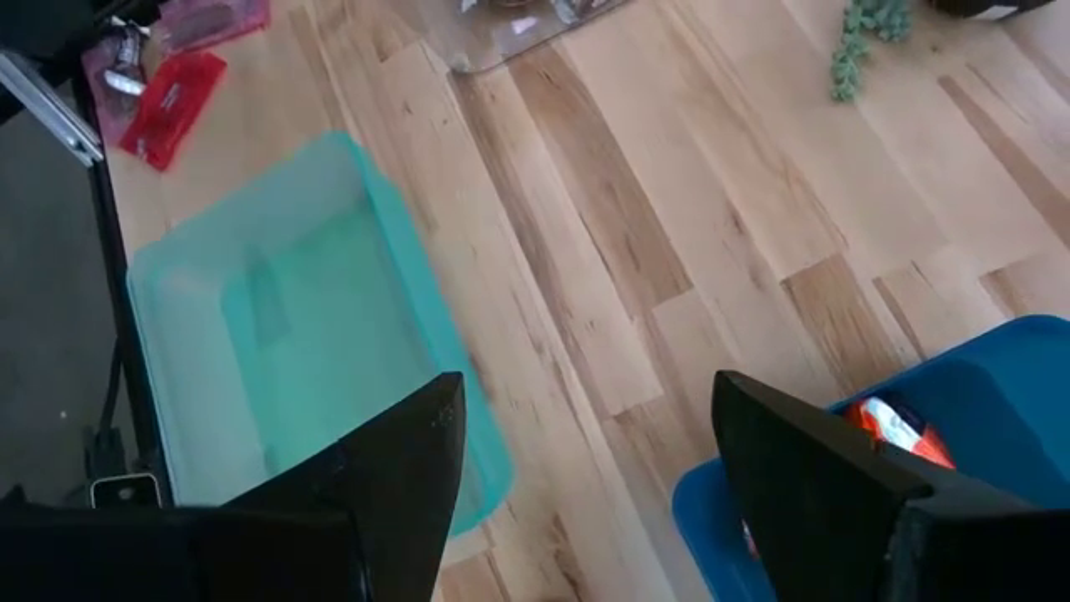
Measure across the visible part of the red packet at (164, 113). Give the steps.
Actual size: about 10.5 cm
Opposite edges: (139, 157), (199, 54)
Apparent size = sqrt((199 - 139)^2 + (157 - 54)^2) = 119 px
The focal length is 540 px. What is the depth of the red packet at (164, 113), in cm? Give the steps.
Depth = focal length * actual size / apparent size = 540 * 10.5 / 119 = 47.6 cm
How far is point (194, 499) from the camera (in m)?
0.35
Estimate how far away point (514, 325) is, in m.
0.36
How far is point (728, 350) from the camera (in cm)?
31.9
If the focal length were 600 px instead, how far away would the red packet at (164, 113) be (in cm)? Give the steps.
Depth = focal length * actual size / apparent size = 600 * 10.5 / 119 = 52.9 cm
